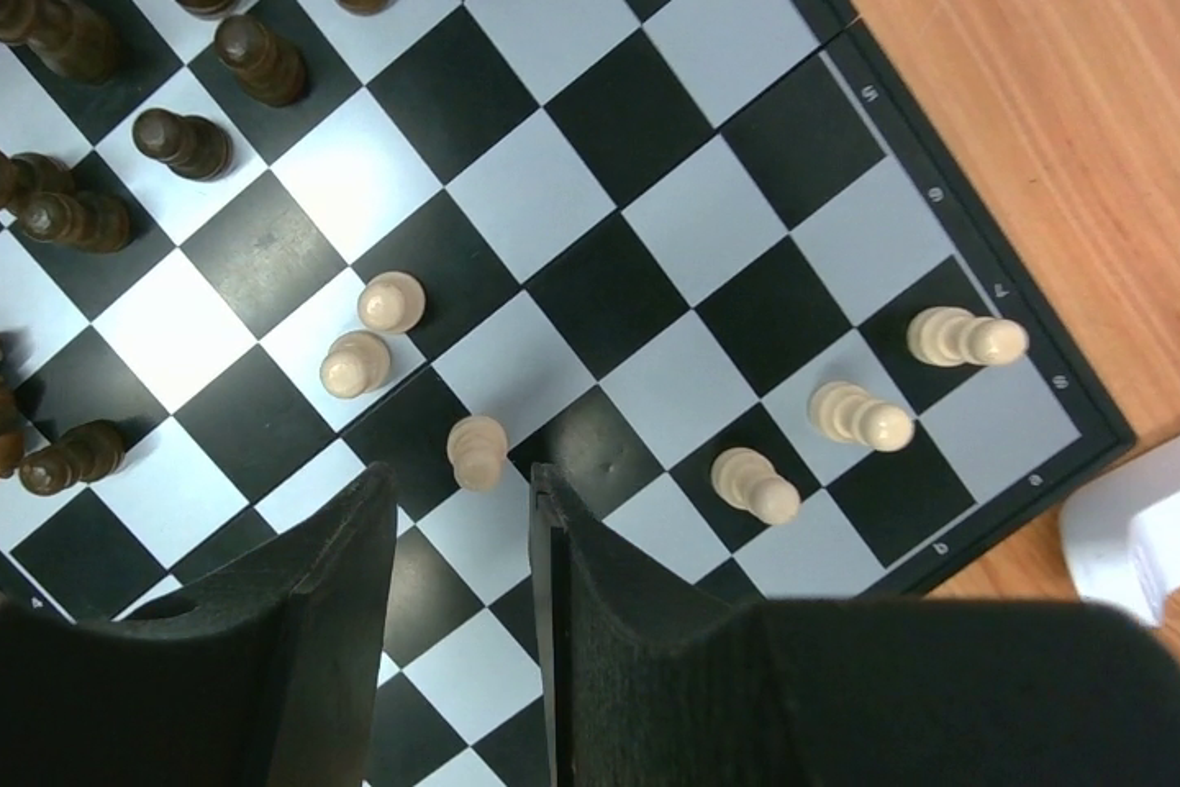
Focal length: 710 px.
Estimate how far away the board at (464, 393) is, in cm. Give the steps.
Real span ≈ 29.5 cm
Edges: (17, 393), (1105, 393)
Span in the image = 1105 - 17 = 1088 px
Depth = focal length · real span / span in the image = 710 · 29.5 / 1088 = 19.3 cm
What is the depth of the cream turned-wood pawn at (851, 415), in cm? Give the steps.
Real span ≈ 2.7 cm
Edges: (814, 397), (908, 443)
Span in the image = √((908 - 814)² + (443 - 397)²) = 105 px
Depth = focal length · real span / span in the image = 710 · 2.7 / 105 = 18.3 cm
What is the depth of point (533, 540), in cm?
13.3
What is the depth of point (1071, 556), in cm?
19.4
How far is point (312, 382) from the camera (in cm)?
18.8
